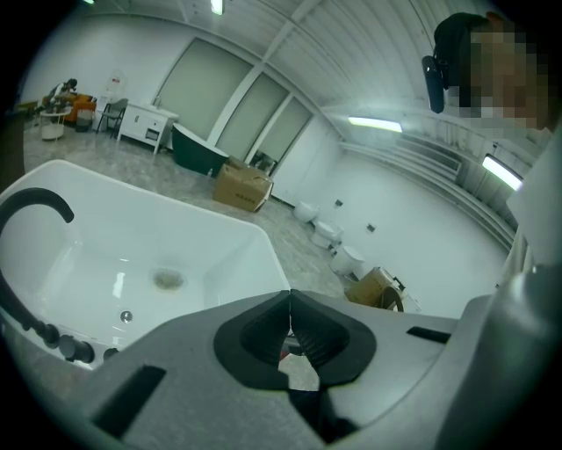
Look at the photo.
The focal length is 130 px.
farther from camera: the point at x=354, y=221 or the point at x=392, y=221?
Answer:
the point at x=354, y=221
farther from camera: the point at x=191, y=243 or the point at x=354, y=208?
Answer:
the point at x=354, y=208
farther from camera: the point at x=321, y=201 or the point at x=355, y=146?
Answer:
the point at x=321, y=201
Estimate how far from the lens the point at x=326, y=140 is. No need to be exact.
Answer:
3.4 m
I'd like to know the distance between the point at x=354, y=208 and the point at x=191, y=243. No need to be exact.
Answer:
3.4 m
